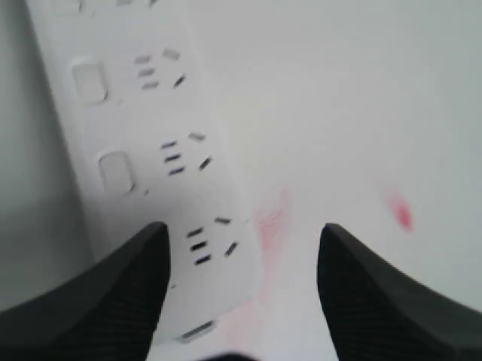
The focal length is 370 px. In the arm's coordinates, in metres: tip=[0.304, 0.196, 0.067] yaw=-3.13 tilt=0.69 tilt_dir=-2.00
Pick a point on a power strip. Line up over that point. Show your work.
Power strip: at (139, 131)
Going straight down, the gripper lands at: (201, 269)
Error right in the image ≈ -0.032 m
Error up in the image ≈ 0.060 m
Image right, in the arm's axes = (cos(yaw), sin(yaw)) = (cos(-3.13), sin(-3.13)) = (-1.000, -0.012)
Image up, in the arm's axes = (-sin(yaw), cos(yaw)) = (0.012, -1.000)
Move = error right · image right + error up · image up = -0.032 · (-1.000, -0.012) + 0.060 · (0.012, -1.000) = (0.033, -0.060) m
New position = tip + move = (0.304, 0.196) + (0.033, -0.060) = (0.337, 0.136) m
Length of the move = √(0.033² + (-0.060)²) = 0.068 m
Lined up already (within 0.02 m)? 0.068 ≥ 0.02, so no
